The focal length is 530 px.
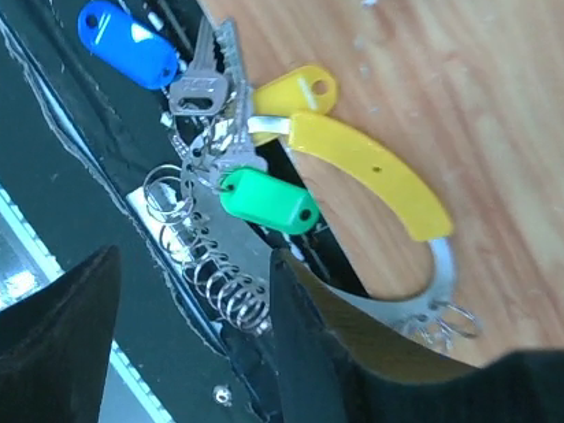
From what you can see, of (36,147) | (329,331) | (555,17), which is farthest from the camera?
(36,147)

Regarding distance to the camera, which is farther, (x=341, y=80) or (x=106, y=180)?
(x=106, y=180)

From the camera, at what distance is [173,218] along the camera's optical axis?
251mm

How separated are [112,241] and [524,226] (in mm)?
186

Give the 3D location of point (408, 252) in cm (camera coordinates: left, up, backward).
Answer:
(-5.5, -1.8, -24.3)

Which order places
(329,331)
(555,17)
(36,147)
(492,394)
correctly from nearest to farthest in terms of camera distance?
1. (492,394)
2. (329,331)
3. (555,17)
4. (36,147)

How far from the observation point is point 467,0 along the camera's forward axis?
19.9cm

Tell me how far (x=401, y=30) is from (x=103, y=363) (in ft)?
0.52

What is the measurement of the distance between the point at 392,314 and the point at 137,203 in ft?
0.43

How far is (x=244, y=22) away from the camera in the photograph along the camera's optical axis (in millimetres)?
212

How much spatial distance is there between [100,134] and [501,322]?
200 mm

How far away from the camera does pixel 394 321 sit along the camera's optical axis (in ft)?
0.84

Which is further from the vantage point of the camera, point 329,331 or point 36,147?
point 36,147

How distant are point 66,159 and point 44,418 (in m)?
0.18

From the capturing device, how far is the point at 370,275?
0.821 feet

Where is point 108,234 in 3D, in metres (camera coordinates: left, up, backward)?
(0.086, -0.012, -0.258)

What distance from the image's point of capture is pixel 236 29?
213mm

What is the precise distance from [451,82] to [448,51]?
0.040ft

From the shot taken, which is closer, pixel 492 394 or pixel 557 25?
pixel 492 394

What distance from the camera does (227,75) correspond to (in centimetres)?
22.0

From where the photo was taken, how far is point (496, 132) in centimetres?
21.7

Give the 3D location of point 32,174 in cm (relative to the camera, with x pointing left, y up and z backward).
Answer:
(12.3, 1.8, -24.9)

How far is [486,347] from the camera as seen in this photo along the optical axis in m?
0.26
